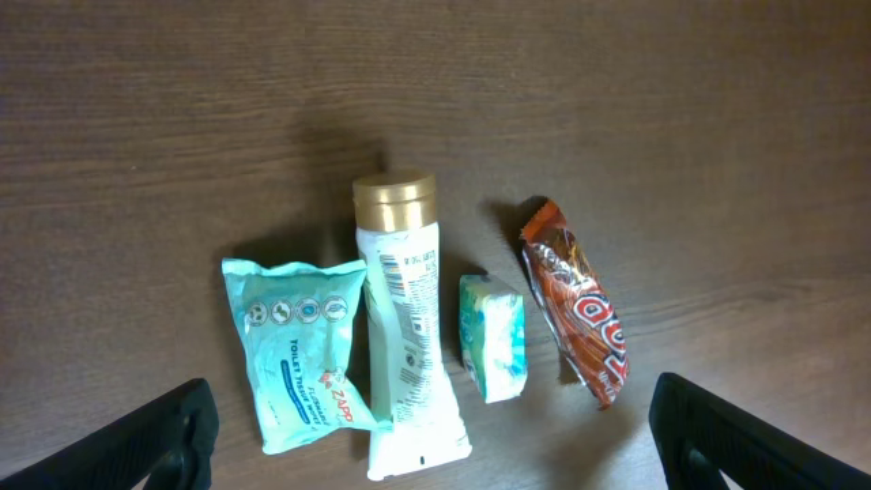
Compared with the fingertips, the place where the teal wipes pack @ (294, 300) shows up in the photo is higher.
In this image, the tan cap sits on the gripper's left.
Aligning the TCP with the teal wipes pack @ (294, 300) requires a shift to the left.
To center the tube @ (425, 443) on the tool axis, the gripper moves 0.3 inches left and 7.3 inches down.
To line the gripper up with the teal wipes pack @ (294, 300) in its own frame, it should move 3.2 inches left and 2.6 inches down.
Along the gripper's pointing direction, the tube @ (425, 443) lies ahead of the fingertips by 5.6 inches.
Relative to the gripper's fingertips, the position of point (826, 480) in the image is lower.
